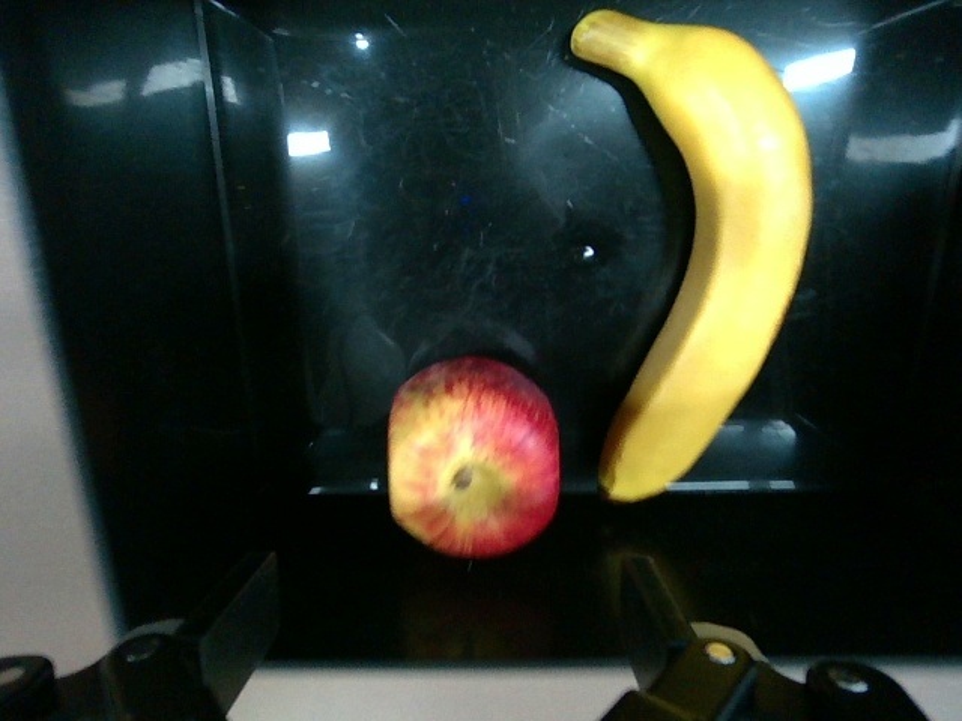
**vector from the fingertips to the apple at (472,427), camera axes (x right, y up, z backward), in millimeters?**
(6, 42, -32)

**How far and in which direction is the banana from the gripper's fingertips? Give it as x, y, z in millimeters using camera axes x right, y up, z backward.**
(86, 155, -29)

